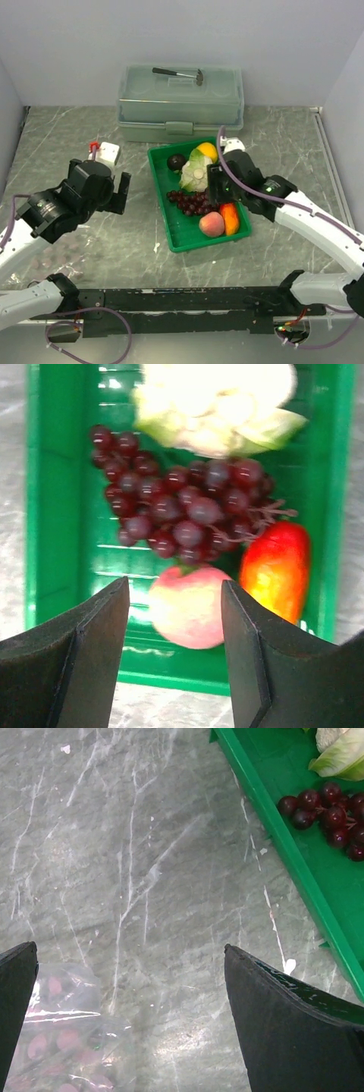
Question: Distance of the point at (349,769) from the lens? (in centimeters) Roughly is fine. Digits only.
Answer: 32

Question: I want to know how far the point at (359,877) is from the camera. (in centimeters) Roughly is fine. Digits only.
Answer: 36

Question: Say whether the point at (7,843) is located less than 30 cm from the camera that shot this.
Answer: no

Question: distance from the point at (7,843) to the point at (179,947)? (in centimeters) Roughly is fine. Digits only.
Answer: 24

Question: Say how far the point at (359,877) is from the point at (185,927). (in centimeters) Roughly is fine. Digits only.
Answer: 19

